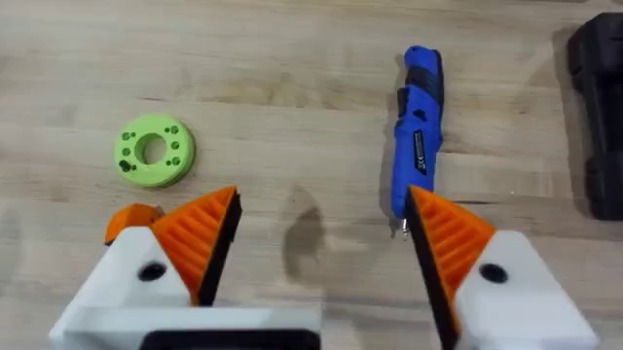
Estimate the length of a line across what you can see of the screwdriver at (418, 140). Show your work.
Actual size ≈ 5.4 cm
Edge pixels: (394, 138), (441, 142)
Size in pixels = √((441 − 394)² + (142 − 138)²) = 47 px
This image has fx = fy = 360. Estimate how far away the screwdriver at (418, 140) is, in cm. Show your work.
Distance from the camera = focal length × actual size / size in pixels = 360 × 5.4 / 47 = 41.4 cm
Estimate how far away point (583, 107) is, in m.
0.434
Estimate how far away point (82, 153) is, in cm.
43.6
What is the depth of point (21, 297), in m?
0.406
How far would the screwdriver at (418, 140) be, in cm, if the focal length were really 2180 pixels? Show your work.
Distance from the camera = focal length × actual size / size in pixels = 2180 × 5.4 / 47 = 250.5 cm
